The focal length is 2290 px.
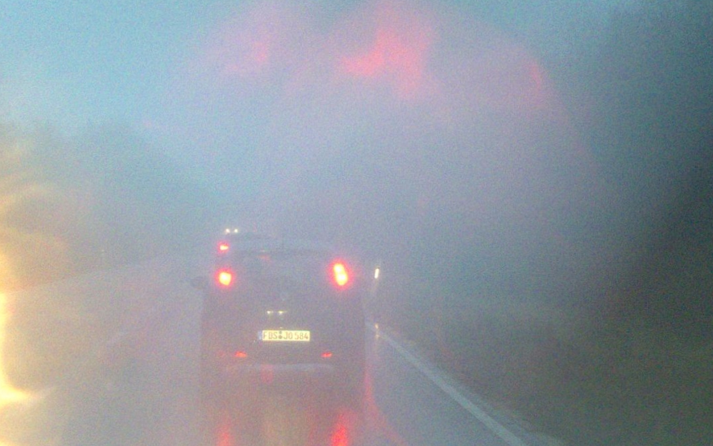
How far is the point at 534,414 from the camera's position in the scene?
19260 mm

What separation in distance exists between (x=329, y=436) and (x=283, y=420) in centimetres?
46

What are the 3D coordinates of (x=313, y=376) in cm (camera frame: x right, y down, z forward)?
(-41, 146, 2197)

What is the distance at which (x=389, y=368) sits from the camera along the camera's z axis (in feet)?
71.8

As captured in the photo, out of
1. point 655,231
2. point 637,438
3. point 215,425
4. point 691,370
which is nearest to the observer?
point 637,438

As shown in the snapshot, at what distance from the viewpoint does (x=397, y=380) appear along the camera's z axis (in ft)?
72.1

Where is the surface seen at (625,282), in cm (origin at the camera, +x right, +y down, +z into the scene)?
(471, 104, 4011)

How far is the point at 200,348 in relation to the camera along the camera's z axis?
72.7 feet

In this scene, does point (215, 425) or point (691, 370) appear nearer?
point (215, 425)

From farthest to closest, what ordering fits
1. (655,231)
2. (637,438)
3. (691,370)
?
(655,231) > (691,370) > (637,438)

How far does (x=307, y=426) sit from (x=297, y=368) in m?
0.56

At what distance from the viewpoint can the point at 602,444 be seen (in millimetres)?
16273

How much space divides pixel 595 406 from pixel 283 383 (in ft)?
13.1

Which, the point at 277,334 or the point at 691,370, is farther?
the point at 691,370

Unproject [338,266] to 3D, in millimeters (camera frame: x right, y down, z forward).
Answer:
(-173, 414, 22065)

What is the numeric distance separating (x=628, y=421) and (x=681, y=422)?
5.29 ft

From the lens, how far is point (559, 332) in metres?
31.0

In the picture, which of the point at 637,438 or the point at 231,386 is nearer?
the point at 637,438

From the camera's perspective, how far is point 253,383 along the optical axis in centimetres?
2199

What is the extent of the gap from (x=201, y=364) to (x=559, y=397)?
3.57 metres

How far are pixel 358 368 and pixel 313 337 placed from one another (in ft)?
1.73

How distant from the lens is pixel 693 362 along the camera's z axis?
2420cm

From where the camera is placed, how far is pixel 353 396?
72.3ft
